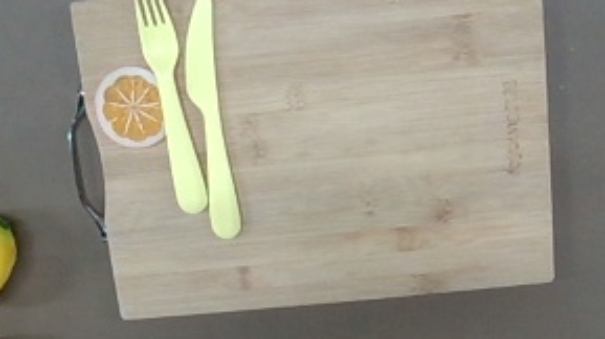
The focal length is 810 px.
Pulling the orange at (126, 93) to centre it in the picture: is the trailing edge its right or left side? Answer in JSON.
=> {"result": "left"}
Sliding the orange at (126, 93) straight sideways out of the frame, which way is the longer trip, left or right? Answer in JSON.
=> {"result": "right"}
